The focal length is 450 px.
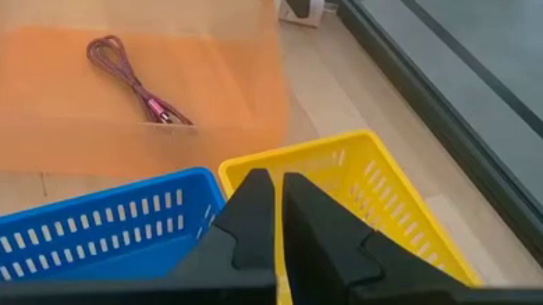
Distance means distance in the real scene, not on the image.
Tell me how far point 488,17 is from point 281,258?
234.9 cm

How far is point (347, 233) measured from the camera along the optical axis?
0.246 feet

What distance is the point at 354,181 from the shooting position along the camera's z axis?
32.5cm

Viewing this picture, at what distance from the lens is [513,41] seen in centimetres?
215.3

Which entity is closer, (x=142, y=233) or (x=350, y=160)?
(x=142, y=233)

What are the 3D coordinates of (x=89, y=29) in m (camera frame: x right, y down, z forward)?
(-0.174, -0.117, 0.413)

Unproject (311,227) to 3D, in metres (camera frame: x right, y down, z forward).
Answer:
(0.006, 0.013, 0.077)

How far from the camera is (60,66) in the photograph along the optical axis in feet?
1.25

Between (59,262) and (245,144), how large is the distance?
0.442 ft

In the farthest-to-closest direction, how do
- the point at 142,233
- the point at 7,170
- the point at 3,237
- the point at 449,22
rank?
the point at 449,22 → the point at 7,170 → the point at 142,233 → the point at 3,237

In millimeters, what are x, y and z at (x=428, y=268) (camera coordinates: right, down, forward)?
(22, 16, 67)

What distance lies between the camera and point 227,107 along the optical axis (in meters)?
0.38

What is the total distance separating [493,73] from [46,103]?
1.99m

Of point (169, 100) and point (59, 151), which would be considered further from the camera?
point (169, 100)

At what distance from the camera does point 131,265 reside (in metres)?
0.28

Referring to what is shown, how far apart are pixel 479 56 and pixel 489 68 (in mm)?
84

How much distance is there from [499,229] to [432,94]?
0.412ft

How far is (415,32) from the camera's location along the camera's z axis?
207.5cm

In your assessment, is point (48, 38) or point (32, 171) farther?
point (48, 38)

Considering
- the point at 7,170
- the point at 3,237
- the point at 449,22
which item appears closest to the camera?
the point at 3,237

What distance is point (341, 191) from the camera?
0.34m

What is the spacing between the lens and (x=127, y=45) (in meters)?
0.41

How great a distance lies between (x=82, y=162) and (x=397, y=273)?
281mm
